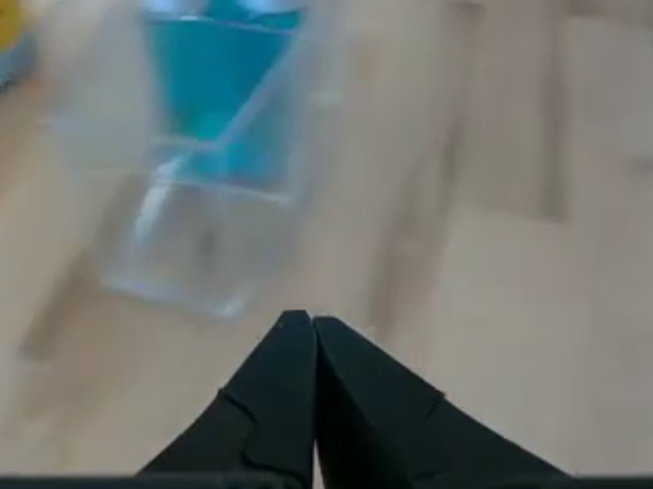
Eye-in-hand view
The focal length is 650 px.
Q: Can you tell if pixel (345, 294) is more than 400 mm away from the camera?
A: No
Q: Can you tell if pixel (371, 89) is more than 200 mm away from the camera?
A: Yes
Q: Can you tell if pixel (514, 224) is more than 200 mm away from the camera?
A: Yes
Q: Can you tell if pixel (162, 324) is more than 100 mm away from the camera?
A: Yes
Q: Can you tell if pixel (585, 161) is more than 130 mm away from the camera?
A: Yes
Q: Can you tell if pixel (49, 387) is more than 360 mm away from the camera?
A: No
